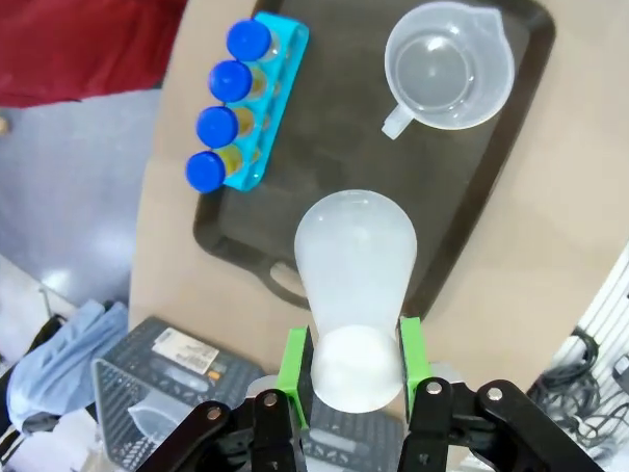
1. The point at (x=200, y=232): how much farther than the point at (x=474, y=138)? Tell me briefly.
By about 7.5 cm.
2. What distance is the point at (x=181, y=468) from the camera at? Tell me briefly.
Depth: 7.9 cm.
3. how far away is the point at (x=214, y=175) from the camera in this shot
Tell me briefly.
30.3 cm or so.
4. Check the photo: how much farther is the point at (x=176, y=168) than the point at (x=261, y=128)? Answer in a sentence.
I'd say 8.9 cm.
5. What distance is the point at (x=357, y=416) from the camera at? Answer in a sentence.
It's roughly 49.0 cm from the lens.
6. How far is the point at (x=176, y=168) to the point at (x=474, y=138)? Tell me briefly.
34.3 cm or so.
